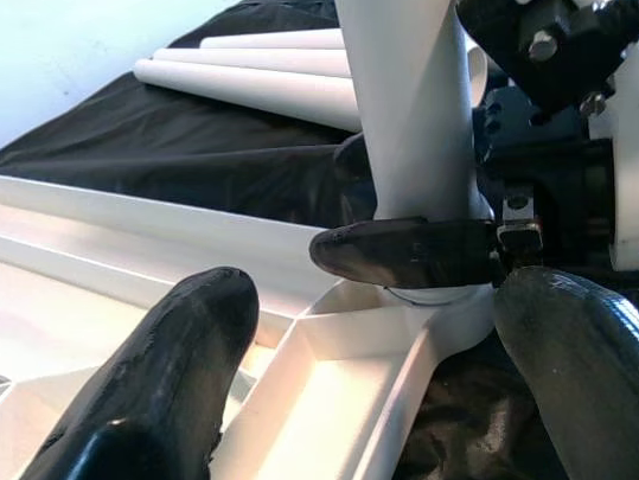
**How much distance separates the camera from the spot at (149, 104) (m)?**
About 0.471 meters.

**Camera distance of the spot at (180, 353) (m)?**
About 0.068 meters.

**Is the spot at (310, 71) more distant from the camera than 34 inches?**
No.

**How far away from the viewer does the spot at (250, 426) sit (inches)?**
About 6.3 inches.

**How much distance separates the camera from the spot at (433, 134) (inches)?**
About 5.8 inches.

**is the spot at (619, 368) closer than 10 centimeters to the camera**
Yes.

